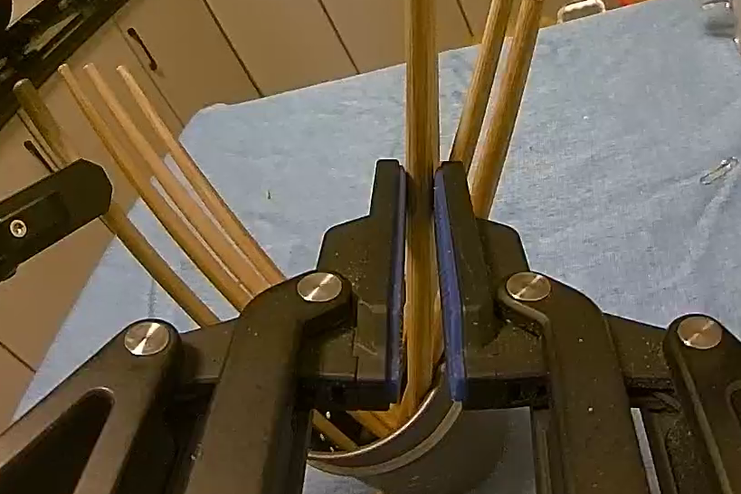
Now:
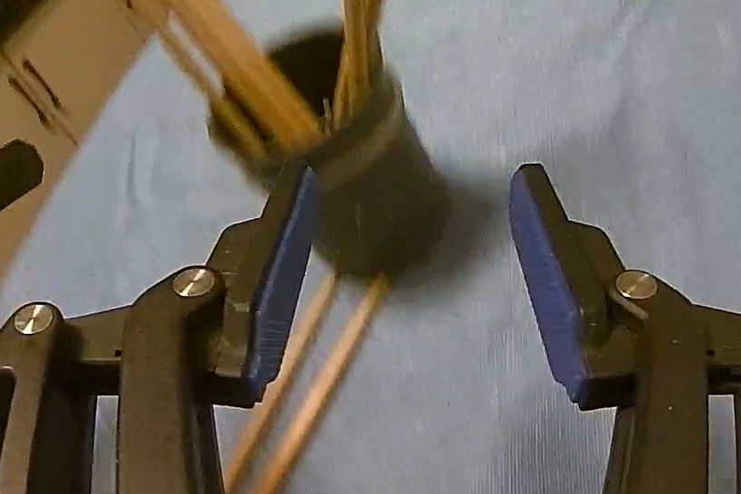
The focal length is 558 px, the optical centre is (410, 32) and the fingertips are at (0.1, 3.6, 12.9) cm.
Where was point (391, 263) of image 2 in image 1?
out of view
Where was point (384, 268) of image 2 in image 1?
out of view
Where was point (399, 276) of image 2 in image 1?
out of view
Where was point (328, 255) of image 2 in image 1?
[377, 485]
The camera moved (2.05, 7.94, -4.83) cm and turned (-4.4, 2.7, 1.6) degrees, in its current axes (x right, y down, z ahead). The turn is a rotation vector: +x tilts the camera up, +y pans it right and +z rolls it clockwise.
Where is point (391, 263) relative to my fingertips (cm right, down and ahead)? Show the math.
Same point in image 1: out of view, so can't triangulate
Depth ≈ 24.6 cm
Right of the camera ≈ -0.9 cm
Down from the camera ≈ 10.9 cm
Offset = (right, down, depth) − fingertips = (-0.9, 10.9, 24.6) − (0.1, 3.6, 12.9) = (-1.0, 7.3, 11.7) cm
Would the fingertips close on that exact spot? no
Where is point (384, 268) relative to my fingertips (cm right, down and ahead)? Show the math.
Same point in image 1: out of view, so can't triangulate
Depth ≈ 24.7 cm
Right of the camera ≈ -1.2 cm
Down from the camera ≈ 11.2 cm
Offset = (right, down, depth) − fingertips = (-1.2, 11.2, 24.7) − (0.1, 3.6, 12.9) = (-1.3, 7.6, 11.8) cm
Would the fingertips close on that exact spot? no
